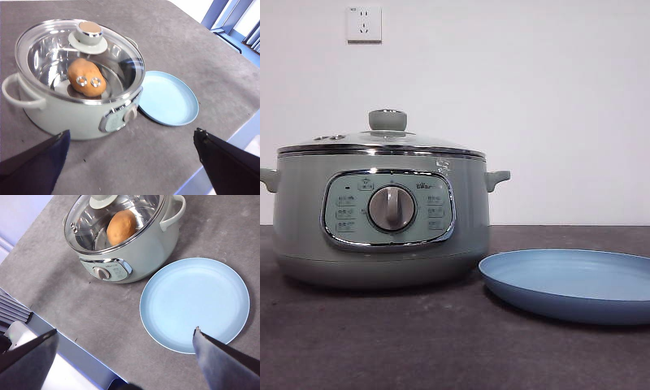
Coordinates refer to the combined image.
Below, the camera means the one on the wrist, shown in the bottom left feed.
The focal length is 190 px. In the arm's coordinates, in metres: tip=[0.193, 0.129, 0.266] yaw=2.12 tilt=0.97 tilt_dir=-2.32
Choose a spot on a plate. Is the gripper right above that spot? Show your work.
Plate: at (195, 303)
Spot straight below the gripper: (178, 383)
Offset right in the image ≈ 0.053 m
Offset up in the image ≈ 0.141 m
Image right, in the arm's axes = (cos(yaw), sin(yaw)) = (cos(2.12), sin(2.12)) = (-0.522, 0.853)
Image up, in the arm's axes = (-sin(yaw), cos(yaw)) = (-0.853, -0.522)
Move = offset right · image right + offset up · image up = 0.053 · (-0.522, 0.853) + 0.141 · (-0.853, -0.522) = (-0.148, -0.028) m
Target = tip + move = (0.193, 0.129) + (-0.148, -0.028) = (0.045, 0.101) m
Distance to move = √((-0.148)² + (-0.028)²) = 0.151 m
Lined up (within 0.02 m)? 0.151 ≥ 0.02, so no
